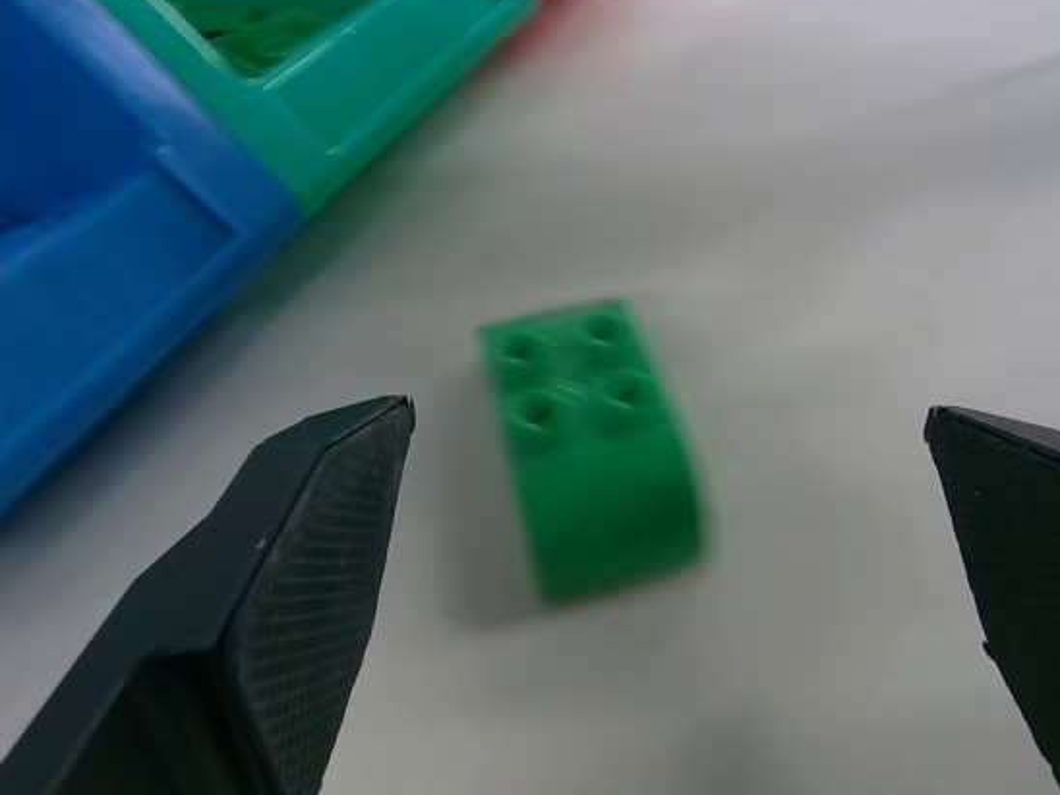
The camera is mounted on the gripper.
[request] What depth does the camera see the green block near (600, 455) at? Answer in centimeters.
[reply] roughly 13.2 cm
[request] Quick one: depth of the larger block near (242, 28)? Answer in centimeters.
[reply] roughly 24.9 cm
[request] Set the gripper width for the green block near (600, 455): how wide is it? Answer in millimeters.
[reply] roughly 29 mm
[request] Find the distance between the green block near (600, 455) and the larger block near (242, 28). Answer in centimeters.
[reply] roughly 21.2 cm
